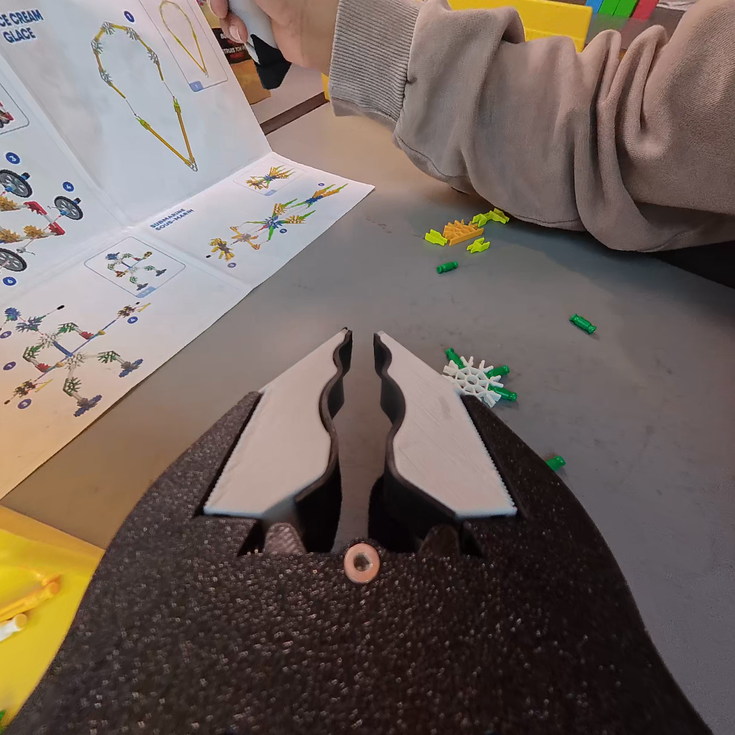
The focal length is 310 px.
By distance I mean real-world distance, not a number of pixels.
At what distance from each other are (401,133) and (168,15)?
23.3cm

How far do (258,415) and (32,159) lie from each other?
12.00 inches

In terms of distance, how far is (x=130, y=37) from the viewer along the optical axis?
25.3 centimetres

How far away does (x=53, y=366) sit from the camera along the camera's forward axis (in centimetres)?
20.3

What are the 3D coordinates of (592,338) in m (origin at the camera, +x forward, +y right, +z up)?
(0.221, 0.161, 0.020)

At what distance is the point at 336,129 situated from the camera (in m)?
0.417

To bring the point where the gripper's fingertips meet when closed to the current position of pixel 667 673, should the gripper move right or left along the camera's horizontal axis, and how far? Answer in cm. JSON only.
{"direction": "right", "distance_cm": 4.3}

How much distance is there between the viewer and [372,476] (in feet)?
0.551

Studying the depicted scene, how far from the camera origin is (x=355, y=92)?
0.251m

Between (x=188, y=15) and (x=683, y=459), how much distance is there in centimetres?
52.1

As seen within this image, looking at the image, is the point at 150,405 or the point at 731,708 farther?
the point at 150,405

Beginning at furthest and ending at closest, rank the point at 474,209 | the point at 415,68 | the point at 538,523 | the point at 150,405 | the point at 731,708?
the point at 474,209, the point at 415,68, the point at 150,405, the point at 731,708, the point at 538,523

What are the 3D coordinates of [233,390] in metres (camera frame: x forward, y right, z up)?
(0.196, -0.085, -0.014)

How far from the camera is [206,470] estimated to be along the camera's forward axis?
7.2 centimetres

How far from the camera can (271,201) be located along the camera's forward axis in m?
0.317

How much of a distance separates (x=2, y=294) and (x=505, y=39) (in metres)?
0.422

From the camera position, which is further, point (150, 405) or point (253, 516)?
point (150, 405)

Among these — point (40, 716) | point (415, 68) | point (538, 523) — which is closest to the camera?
point (40, 716)

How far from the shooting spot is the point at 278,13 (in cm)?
23.5

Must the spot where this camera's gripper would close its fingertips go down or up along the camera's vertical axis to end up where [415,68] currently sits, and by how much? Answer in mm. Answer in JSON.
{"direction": "up", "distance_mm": 209}

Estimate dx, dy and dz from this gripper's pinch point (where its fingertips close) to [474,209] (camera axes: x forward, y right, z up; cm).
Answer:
(16.4, 10.9, 14.8)

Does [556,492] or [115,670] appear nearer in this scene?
[115,670]

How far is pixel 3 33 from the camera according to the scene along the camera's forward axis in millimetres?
199

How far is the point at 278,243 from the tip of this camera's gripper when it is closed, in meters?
0.180

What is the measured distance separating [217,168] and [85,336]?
223mm

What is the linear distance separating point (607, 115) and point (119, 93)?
378 millimetres

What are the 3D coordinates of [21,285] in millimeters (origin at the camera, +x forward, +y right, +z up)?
(237, -266, 63)
